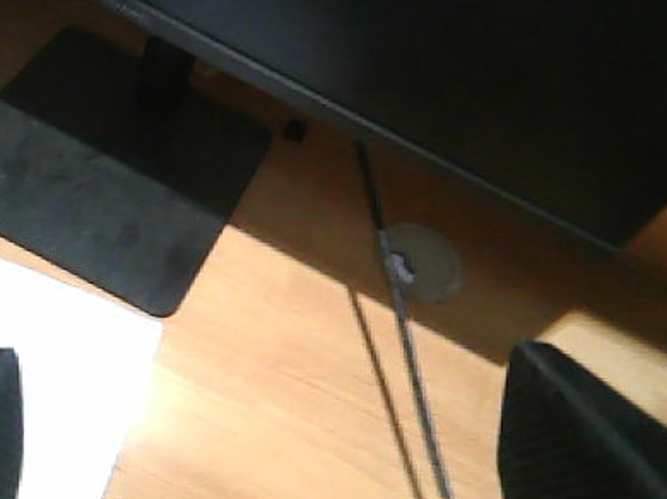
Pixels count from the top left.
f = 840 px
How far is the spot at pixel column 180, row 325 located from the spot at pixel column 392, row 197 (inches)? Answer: 8.0
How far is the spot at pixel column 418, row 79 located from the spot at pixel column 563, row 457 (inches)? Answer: 12.5
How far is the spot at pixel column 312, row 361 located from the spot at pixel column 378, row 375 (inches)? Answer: 1.7
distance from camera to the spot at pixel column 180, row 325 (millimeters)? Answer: 510
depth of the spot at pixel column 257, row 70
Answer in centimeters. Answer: 42.0
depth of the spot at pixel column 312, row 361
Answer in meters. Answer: 0.529
